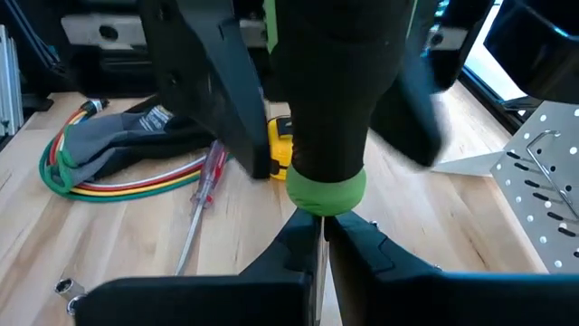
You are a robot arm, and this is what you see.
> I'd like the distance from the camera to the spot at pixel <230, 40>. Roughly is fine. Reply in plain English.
Maybe 3 in.
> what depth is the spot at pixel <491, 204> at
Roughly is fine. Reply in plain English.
That's 14 in.
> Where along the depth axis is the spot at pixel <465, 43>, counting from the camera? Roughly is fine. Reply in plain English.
It's 5 in away.
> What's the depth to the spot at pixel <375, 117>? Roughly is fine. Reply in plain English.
It's about 4 in away.
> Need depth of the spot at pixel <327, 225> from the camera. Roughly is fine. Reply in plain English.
4 in.
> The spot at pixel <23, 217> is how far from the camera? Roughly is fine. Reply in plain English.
I'd estimate 12 in.
